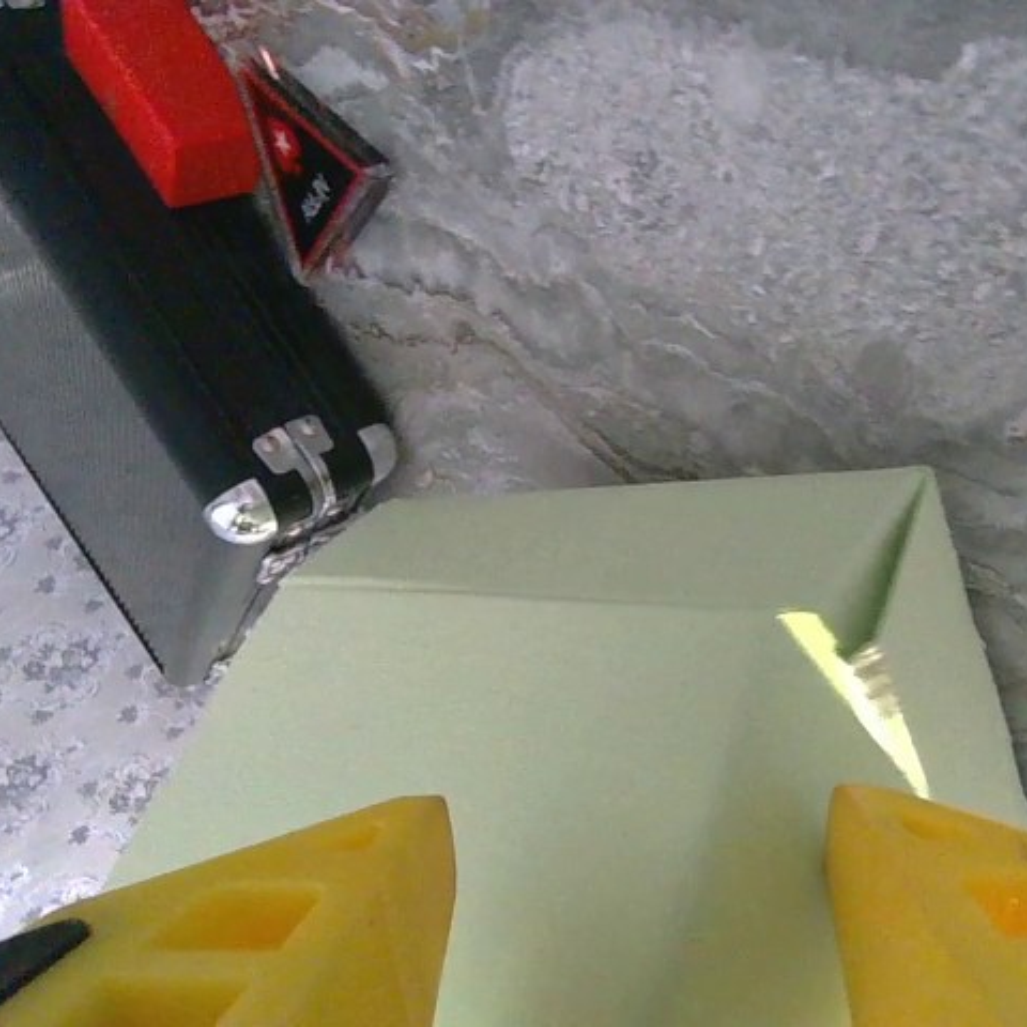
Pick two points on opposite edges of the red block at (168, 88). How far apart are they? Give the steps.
Real span ≈ 3.9 cm
Endpoints: (114, 124), (220, 56)
Span in pixels = √((220 - 114)² + (124 - 56)²) = 126 px
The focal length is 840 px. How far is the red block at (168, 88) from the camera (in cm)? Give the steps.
Depth = focal length · real span / span in pixels = 840 · 3.9 / 126 = 26.0 cm
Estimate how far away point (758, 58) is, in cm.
13.7
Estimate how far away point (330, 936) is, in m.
0.063
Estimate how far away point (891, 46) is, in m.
0.123
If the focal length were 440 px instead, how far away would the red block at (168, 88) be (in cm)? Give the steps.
Depth = focal length · real span / span in pixels = 440 · 3.9 / 126 = 13.6 cm
